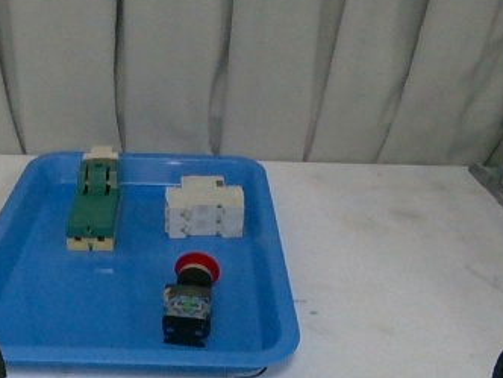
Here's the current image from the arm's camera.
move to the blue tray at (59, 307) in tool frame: Left 11.0 cm, down 24.6 cm, forward 32.0 cm.
